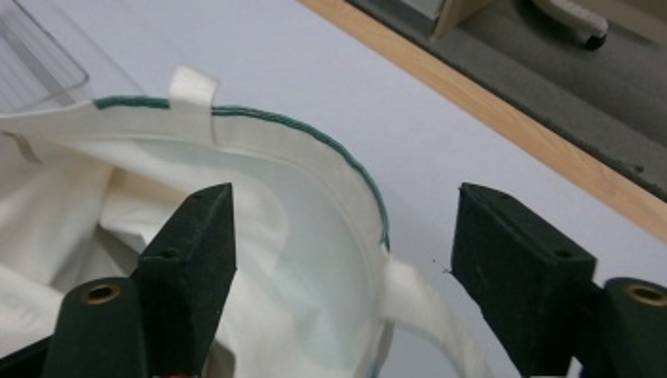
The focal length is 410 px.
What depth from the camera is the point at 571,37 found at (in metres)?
1.702

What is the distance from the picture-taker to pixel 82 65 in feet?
1.373

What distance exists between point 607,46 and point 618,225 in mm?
1652

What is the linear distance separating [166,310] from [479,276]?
6.5cm

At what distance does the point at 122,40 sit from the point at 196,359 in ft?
1.570

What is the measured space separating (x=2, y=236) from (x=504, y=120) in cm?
48.3

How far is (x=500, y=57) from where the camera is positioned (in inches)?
61.50

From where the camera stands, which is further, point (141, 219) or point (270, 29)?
point (270, 29)

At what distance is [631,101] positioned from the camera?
4.967 feet

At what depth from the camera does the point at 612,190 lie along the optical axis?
450 millimetres

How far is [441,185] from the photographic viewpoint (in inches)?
15.59

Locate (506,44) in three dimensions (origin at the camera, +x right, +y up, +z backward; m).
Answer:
(0.664, 0.558, -1.619)

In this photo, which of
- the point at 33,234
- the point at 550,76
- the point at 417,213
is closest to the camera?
the point at 33,234

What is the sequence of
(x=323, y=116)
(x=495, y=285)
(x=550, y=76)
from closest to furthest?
(x=495, y=285), (x=323, y=116), (x=550, y=76)

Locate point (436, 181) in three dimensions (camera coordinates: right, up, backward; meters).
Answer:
(0.096, 0.007, -0.397)

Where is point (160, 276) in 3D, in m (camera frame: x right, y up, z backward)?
(-0.028, -0.014, -0.066)

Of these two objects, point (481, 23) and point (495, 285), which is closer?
point (495, 285)

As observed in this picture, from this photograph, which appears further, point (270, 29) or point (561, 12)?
point (561, 12)

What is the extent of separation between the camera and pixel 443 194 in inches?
15.34

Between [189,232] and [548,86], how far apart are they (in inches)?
65.92

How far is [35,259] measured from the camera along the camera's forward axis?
24.5 centimetres

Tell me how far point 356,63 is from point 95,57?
28.7 centimetres

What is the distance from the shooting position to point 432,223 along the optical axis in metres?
0.369
